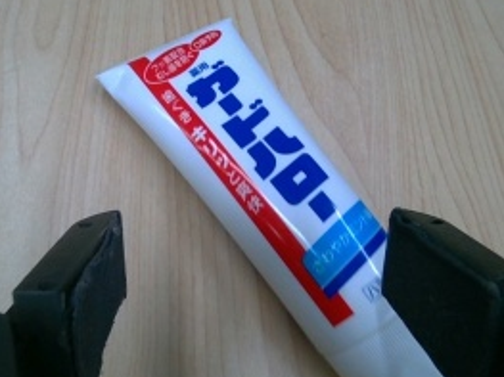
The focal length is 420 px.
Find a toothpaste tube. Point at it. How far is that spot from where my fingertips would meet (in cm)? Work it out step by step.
Where the fingertips would meet: at (252, 230), depth ≈ 11.2 cm
Toothpaste tube: at (265, 207), depth ≈ 12.6 cm
Ahead = object depth − fingertip depth = 12.6 − 11.2 = 1.4 cm
Right of the fingertips ≈ 0.5 cm
Down from the fingertips ≈ -0.6 cm
Total distance = √(ahead² + right² + down²) = √(1.4² + 0.5² + (-0.6)²) = 1.6 cm
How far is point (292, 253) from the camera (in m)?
0.125
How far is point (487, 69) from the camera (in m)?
0.203
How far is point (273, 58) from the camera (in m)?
0.182
